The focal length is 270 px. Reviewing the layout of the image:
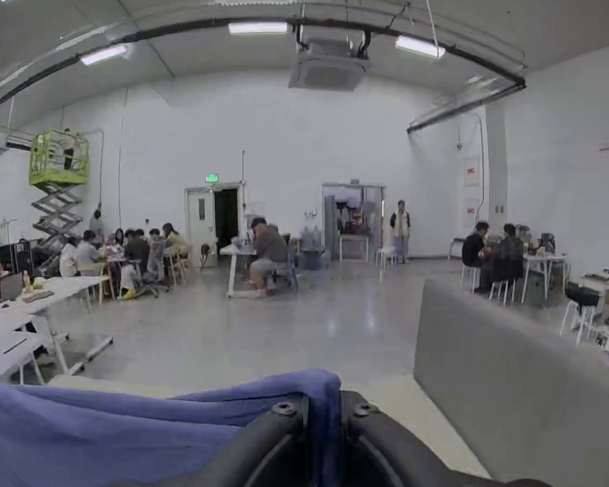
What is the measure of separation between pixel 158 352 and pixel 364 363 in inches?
79.50

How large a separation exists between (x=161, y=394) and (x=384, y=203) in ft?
22.595

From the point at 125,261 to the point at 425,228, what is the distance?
23.785ft

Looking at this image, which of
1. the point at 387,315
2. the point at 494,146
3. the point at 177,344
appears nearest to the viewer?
the point at 177,344

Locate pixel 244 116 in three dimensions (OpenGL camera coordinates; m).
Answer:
(-1.559, 3.263, -6.429)

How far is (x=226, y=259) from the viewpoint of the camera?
7.138 metres

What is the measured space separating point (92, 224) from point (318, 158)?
20.010 ft

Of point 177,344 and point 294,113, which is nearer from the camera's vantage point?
point 177,344

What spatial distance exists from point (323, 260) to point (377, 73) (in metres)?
5.345

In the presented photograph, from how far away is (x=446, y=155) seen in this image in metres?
7.008

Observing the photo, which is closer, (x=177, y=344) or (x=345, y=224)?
(x=177, y=344)

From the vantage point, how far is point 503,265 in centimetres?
337.1

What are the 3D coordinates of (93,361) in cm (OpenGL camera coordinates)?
(-211.4, -107.1, -198.2)

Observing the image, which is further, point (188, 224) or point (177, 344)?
point (188, 224)

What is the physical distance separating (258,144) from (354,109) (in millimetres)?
2675

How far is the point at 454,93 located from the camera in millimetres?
6697

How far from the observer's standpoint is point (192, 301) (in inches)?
156.67

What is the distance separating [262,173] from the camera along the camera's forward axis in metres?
6.649

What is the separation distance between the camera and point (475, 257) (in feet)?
13.054

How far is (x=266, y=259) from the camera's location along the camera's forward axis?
13.176 ft

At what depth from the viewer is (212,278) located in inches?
213.38

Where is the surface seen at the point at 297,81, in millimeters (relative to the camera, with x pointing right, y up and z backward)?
(-134, 2407, -3596)

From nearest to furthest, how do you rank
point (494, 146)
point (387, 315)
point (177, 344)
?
point (177, 344)
point (387, 315)
point (494, 146)
